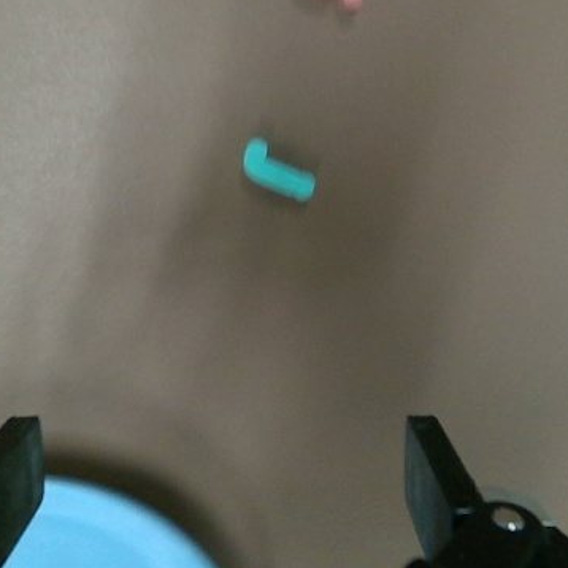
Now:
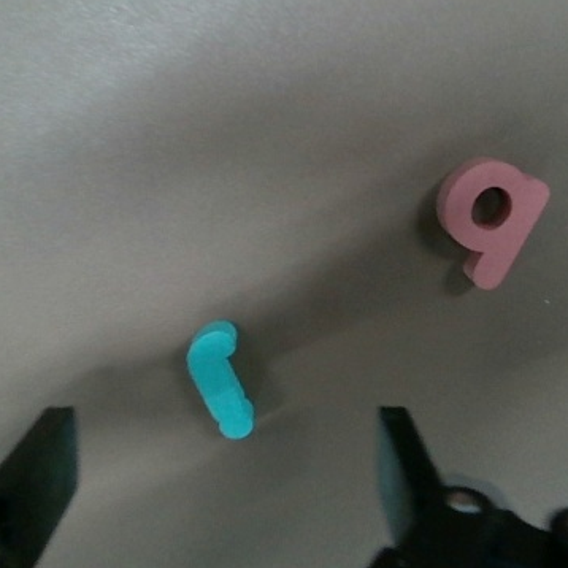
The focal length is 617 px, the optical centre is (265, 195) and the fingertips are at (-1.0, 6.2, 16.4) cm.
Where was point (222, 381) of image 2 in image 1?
[276, 171]
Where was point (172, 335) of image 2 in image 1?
[230, 171]
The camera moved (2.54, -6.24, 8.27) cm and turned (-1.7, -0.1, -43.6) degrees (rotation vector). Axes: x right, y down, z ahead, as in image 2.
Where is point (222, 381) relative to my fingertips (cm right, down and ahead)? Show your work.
Match in image 1: (276, 171)
Lens distortion: small
Without the rotation = (276, 171) rotated by (1.7, 0.1, 43.6) degrees = (297, 169)
Parallax in y = 169 - 381 = -212 px
Pixels from centre = 169 - 195 = -26 px
Depth = (focal length * move down - pixels from centre * move ahead) / parallax = (617 * (-6.24) - (-26) * 8.27) / (-212) = (-3850.08 - (-215.02)) / (-212) = -3635.06 / (-212) = 17.1 cm
Right of the camera = (x - centre x) * depth / focal length = (222 - 265) * 17.1 / 617 = -1.2 cm
Down from the camera = (y - centre y) * depth / focal length = (381 - 195) * 17.1 / 617 = 5.2 cm
From the fingertips = (right, down, depth) - fingertips = (-1.2, 5.2, 17.1) - (-1.0, 6.2, 16.4) = (-0.2, -1.0, 0.7) cm
If I closed now, would that point be between the fingertips? maybe
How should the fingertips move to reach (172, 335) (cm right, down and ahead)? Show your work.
Match in image 1: (230, 171)
Lens distortion: small
Without the rotation = (230, 171) rotated by (1.7, 0.1, 43.6) degrees = (264, 137)
Parallax in y = 137 - 335 = -198 px
Pixels from centre = 137 - 195 = -58 px
Depth = (focal length * move down - pixels from centre * move ahead) / parallax = (617 * (-6.24) - (-58) * 8.27) / (-198) = (-3850.08 - (-479.66)) / (-198) = -3370.42 / (-198) = 17.0 cm
Right of the camera = (x - centre x) * depth / focal length = (172 - 265) * 17.0 / 617 = -2.6 cm
Down from the camera = (y - centre y) * depth / focal length = (335 - 195) * 17.0 / 617 = 3.9 cm
From the fingertips = (right, down, depth) - fingertips = (-2.6, 3.9, 17.0) - (-1.0, 6.2, 16.4) = (-1.6, -2.3, 0.6) cm
If I closed now, would that point be between the fingertips? no
